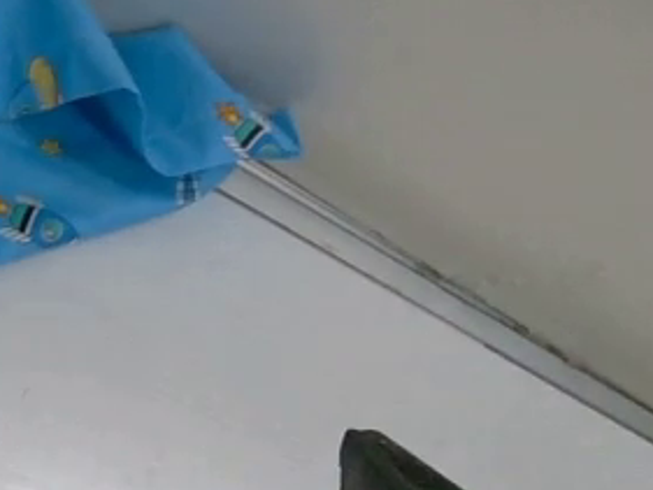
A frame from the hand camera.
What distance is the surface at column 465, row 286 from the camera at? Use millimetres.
approximately 628 mm
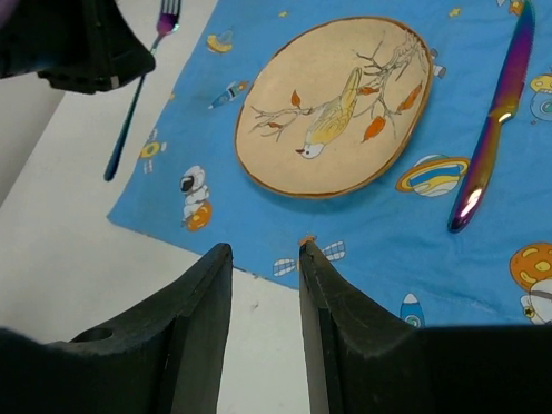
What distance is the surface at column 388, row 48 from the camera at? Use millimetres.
approximately 408 mm
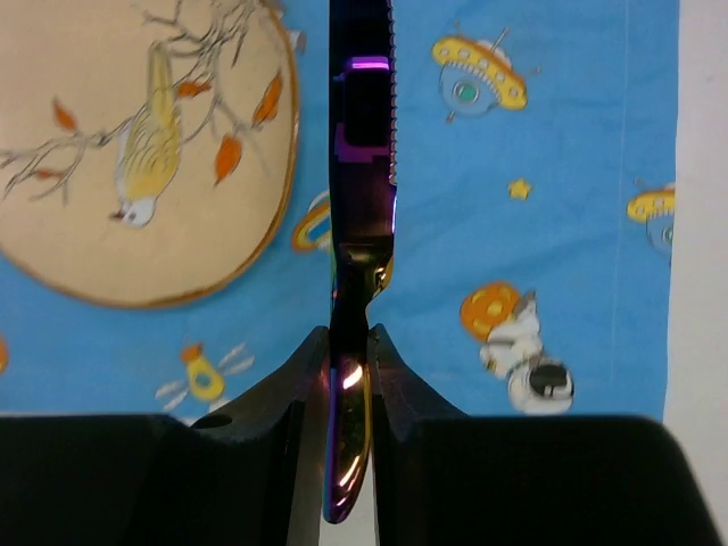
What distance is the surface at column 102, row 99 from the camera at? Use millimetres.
approximately 254 mm
